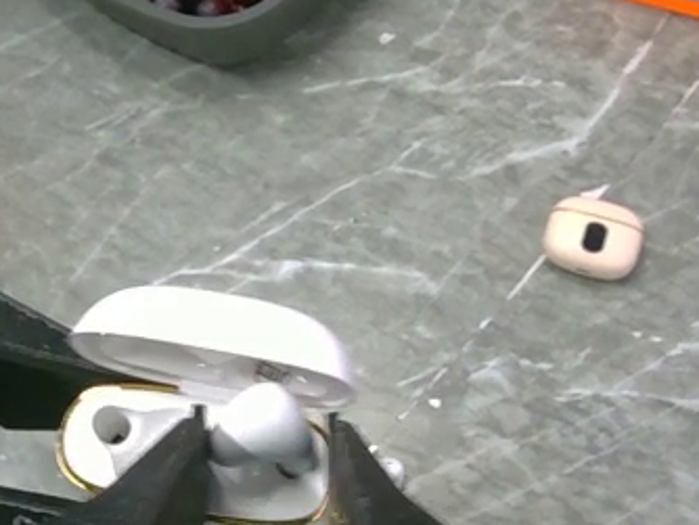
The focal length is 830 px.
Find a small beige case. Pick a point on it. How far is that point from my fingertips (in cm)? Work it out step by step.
Where the fingertips would meet: at (263, 438), depth ~ 14.9 cm
Small beige case: at (593, 237), depth ~ 46.3 cm
Forward = object depth - fingertip depth = 46.3 - 14.9 = 31.4 cm
Right of the fingertips ~ 17.4 cm
Down from the fingertips ~ -7.4 cm
Straight-line distance = sqrt(forward**2 + right**2 + down**2) = sqrt(31.4**2 + 17.4**2 + (-7.4)**2) = 36.7 cm
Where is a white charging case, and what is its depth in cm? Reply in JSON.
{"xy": [197, 346], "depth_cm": 14.8}
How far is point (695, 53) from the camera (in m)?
0.527
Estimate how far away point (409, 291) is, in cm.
49.0
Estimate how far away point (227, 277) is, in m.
0.507
